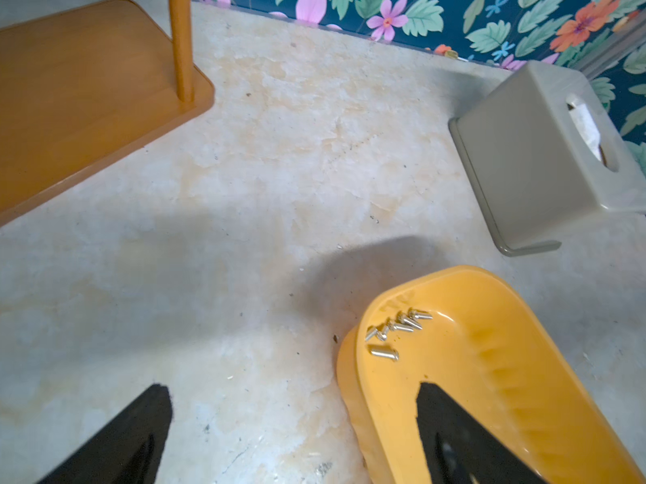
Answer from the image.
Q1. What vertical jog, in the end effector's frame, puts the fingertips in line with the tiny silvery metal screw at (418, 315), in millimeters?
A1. 85 down

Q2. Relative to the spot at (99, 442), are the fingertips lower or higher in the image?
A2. higher

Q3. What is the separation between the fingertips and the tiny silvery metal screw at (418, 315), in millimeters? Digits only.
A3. 193

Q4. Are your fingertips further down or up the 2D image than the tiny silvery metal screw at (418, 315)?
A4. down

